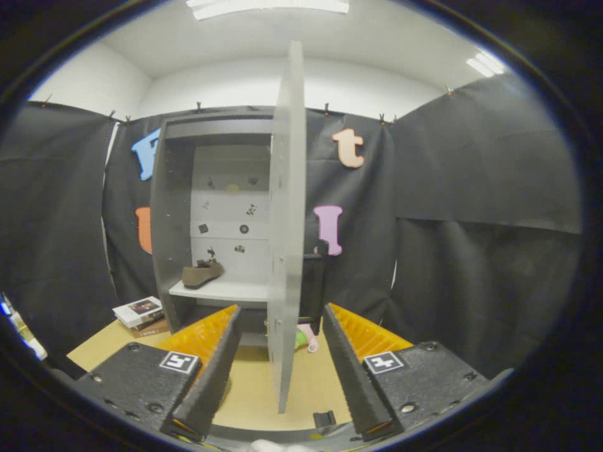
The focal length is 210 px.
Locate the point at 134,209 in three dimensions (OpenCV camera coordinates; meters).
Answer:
(-0.986, -0.129, 0.932)

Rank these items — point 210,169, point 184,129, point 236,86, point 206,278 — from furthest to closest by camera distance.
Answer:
point 236,86 > point 210,169 > point 206,278 > point 184,129

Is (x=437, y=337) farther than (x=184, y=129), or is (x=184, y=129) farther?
(x=437, y=337)

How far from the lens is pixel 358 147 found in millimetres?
1233

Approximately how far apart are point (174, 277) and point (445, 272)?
125.4 centimetres

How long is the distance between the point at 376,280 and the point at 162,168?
4.392 feet

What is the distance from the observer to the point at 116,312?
544mm

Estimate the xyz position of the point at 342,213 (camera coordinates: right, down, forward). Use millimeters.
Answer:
(242, -89, 1209)

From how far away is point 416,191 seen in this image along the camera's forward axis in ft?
3.60

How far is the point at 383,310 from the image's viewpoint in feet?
4.14

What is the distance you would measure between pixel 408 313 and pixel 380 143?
1.29 m

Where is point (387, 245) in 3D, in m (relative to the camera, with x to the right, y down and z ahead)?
(0.562, 0.141, 1.260)

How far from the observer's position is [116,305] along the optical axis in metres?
0.82

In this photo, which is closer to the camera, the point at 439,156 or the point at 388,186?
the point at 439,156

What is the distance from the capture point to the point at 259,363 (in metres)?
0.59

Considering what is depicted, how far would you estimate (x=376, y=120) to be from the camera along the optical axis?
1.26 m

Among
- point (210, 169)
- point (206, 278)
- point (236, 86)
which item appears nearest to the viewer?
point (206, 278)

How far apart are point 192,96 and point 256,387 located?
6.452ft

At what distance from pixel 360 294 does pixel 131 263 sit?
57.04 inches

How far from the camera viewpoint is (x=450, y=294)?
0.82m

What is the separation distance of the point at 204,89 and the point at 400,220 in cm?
179.3

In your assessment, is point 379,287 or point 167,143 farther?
point 379,287

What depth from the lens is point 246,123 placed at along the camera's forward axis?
1.726 ft
